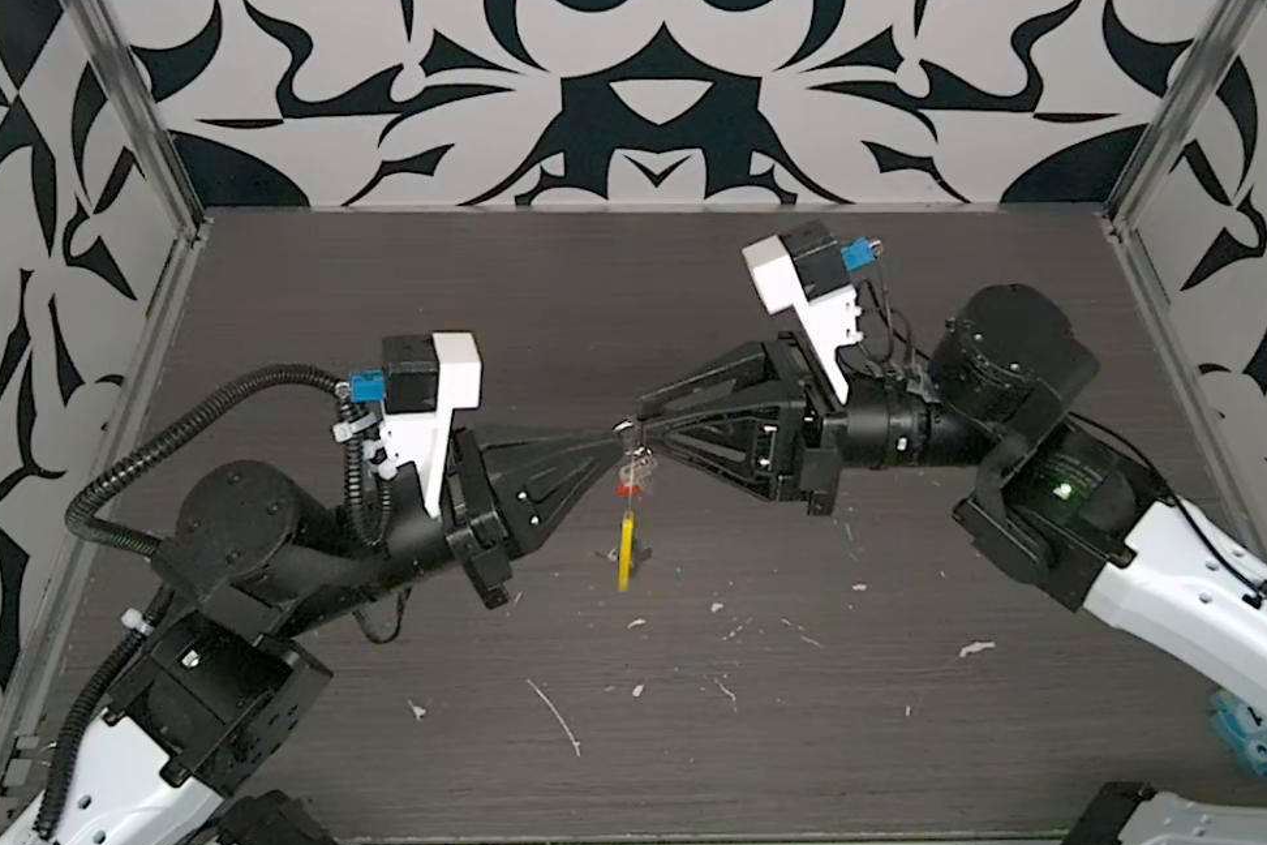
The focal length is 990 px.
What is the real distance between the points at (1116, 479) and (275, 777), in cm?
46.7
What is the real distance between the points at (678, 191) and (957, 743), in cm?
69.6
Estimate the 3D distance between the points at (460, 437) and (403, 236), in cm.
71.1
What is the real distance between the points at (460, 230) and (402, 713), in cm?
57.4
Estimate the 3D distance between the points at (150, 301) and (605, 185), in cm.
57.3
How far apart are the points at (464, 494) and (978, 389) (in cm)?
26.6
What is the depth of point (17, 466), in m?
0.94
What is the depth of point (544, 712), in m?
0.86
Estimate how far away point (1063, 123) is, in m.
1.18
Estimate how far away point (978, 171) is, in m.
1.24
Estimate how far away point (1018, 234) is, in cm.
123.9
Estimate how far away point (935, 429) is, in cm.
53.6
